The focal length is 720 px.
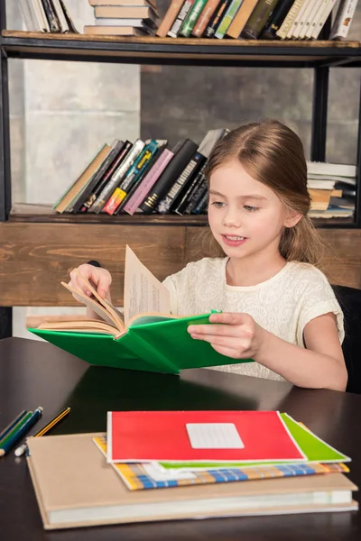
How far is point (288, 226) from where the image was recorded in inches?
65.0

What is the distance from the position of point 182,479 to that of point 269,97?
337 cm

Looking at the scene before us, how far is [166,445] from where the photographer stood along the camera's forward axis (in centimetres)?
81

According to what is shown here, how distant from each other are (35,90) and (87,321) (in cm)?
284

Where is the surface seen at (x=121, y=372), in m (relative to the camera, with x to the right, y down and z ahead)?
(-0.11, 0.18, 1.29)

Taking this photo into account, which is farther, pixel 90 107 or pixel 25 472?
pixel 90 107

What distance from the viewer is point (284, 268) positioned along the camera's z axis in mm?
1646

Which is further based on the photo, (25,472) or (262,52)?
(262,52)

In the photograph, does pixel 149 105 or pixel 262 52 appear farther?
pixel 149 105

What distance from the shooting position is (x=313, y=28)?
2.54m

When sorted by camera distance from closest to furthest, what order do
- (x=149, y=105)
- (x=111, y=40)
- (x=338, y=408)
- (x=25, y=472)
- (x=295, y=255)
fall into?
(x=25, y=472) < (x=338, y=408) < (x=295, y=255) < (x=111, y=40) < (x=149, y=105)

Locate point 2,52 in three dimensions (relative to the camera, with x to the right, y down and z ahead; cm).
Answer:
(-60, -74, 244)

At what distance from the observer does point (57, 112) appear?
380cm

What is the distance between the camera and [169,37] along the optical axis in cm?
250

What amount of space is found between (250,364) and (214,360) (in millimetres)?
401

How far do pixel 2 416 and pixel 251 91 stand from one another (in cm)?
310

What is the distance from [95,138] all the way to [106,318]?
2.75 m

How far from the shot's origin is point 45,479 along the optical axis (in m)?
0.76

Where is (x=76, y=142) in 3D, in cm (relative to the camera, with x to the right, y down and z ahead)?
(-56, -69, 384)

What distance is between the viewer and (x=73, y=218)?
8.60 ft

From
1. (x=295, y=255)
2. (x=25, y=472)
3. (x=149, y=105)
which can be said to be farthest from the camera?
(x=149, y=105)

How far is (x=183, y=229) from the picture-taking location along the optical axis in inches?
101

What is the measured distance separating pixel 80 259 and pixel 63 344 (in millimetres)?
1324
